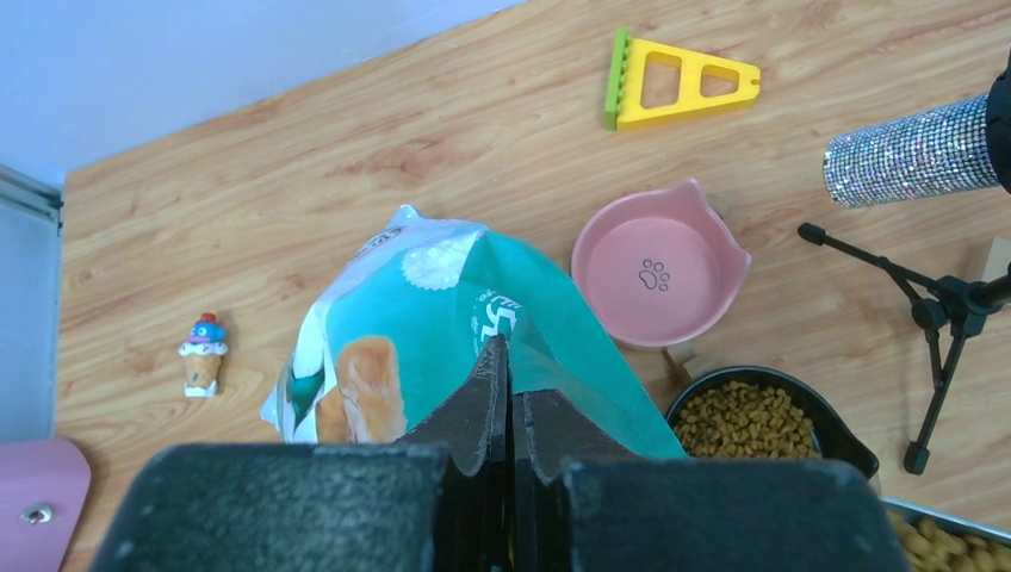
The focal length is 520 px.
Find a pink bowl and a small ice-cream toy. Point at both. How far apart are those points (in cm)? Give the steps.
Pink bowl: pixel (698, 244), depth ~ 42.2 cm
Small ice-cream toy: pixel (204, 353), depth ~ 47.7 cm
Difference in the image plane ~ 45.1 cm
Depth difference = 47.7 - 42.2 = 5.5 cm
Straight-line distance = sqrt(difference in the image plane**2 + depth difference**2) = sqrt(45.1**2 + 5.5**2) = 45.4 cm
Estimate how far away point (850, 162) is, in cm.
24.6
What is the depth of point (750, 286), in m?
0.430
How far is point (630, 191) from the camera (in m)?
0.475
